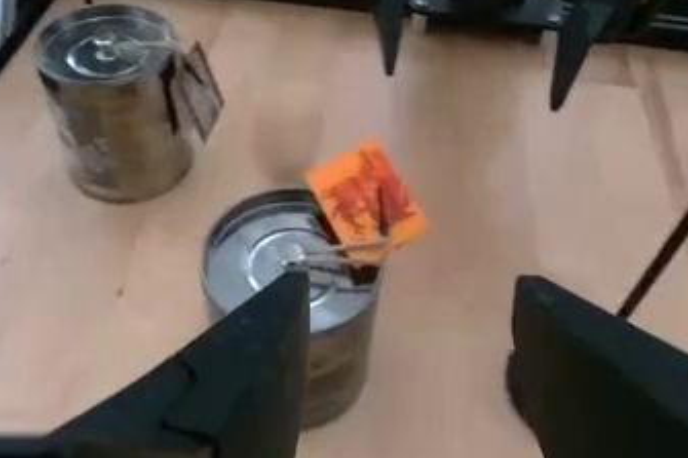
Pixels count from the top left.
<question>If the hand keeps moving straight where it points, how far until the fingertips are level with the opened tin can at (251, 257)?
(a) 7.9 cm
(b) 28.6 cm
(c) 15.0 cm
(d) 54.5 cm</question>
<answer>c</answer>
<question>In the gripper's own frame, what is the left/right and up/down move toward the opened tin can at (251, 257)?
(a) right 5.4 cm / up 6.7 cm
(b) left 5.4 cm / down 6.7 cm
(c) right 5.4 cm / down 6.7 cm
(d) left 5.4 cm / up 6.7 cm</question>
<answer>b</answer>
